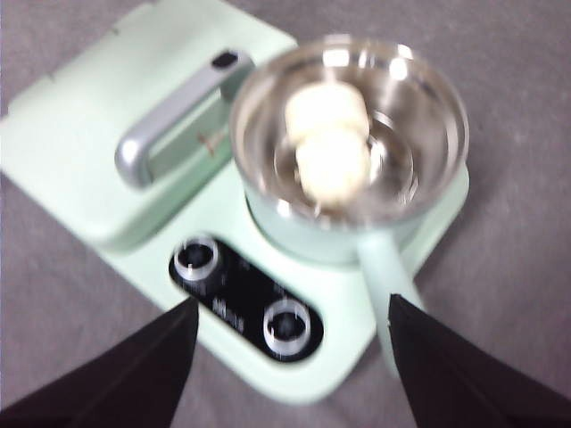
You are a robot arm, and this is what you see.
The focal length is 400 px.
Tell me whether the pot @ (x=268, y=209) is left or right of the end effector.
Left

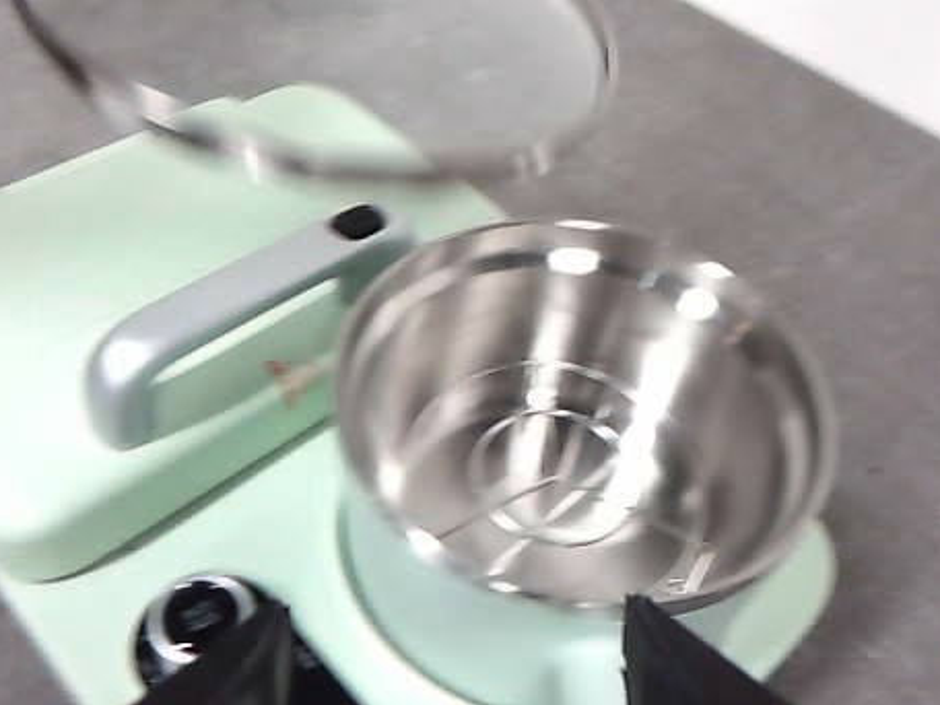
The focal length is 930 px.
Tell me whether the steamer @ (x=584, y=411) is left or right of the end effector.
Right

